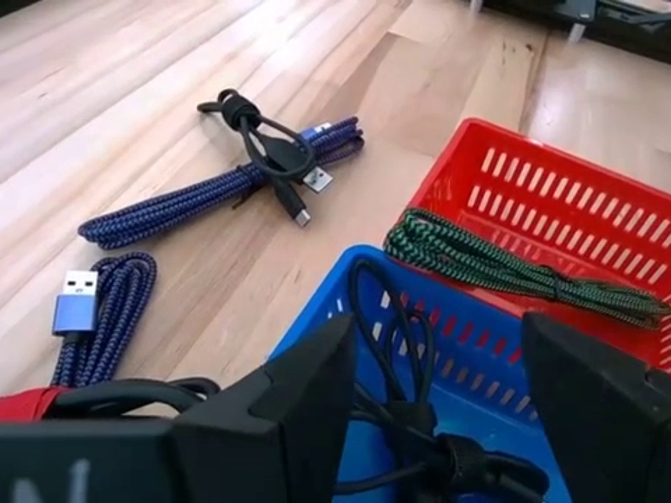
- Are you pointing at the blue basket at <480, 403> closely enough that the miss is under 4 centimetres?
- No
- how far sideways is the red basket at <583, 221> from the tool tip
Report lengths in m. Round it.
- 0.09 metres to the right
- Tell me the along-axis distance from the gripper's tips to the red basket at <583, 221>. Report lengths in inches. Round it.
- 6 inches
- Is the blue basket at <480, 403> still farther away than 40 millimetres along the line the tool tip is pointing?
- Yes
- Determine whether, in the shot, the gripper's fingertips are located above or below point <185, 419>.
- Above
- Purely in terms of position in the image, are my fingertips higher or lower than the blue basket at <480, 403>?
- Higher
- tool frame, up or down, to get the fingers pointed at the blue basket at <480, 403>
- Down
